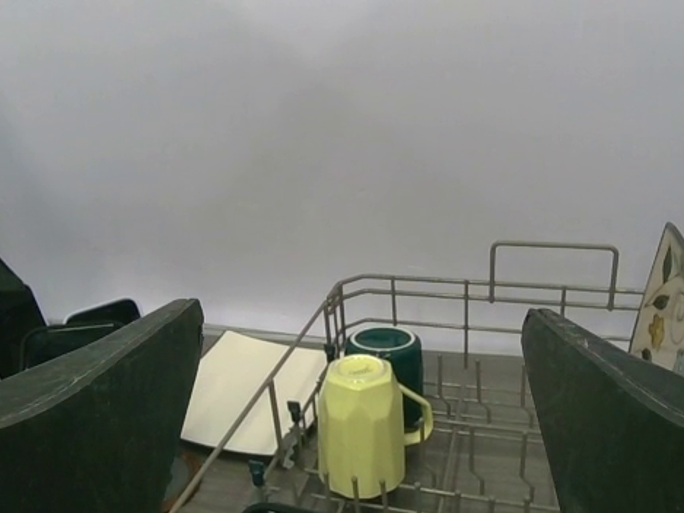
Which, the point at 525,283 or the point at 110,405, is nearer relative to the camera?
the point at 110,405

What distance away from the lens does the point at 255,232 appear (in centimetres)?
85.4

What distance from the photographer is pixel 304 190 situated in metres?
0.803

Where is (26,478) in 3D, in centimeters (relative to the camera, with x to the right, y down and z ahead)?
(-4.2, 3.0, 7.8)

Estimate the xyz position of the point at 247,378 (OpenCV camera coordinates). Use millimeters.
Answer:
(-124, 160, 759)

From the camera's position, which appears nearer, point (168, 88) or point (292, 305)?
point (168, 88)

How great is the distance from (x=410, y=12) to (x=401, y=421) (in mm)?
464

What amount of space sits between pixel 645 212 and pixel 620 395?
2.273ft

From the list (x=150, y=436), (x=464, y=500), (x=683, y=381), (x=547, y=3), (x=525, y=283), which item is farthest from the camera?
(x=525, y=283)

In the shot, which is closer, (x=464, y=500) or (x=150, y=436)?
(x=150, y=436)

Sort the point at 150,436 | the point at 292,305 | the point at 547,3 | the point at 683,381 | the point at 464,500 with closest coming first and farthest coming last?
the point at 683,381 < the point at 150,436 < the point at 464,500 < the point at 547,3 < the point at 292,305

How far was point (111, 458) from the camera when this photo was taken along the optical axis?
0.337 feet

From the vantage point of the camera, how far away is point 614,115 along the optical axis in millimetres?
654

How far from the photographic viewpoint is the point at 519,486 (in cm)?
55.4

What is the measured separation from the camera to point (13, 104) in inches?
34.21

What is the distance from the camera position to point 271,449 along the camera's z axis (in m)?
0.622

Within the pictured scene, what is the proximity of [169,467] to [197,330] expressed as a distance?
0.035m

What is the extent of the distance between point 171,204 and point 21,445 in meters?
0.831

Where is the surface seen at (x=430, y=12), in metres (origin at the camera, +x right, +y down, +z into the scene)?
(0.104, -0.286, 0.660)

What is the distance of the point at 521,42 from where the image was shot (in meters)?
0.649

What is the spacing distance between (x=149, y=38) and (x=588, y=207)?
61.6 cm

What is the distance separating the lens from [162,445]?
0.413 ft

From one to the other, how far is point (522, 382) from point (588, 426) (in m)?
0.638
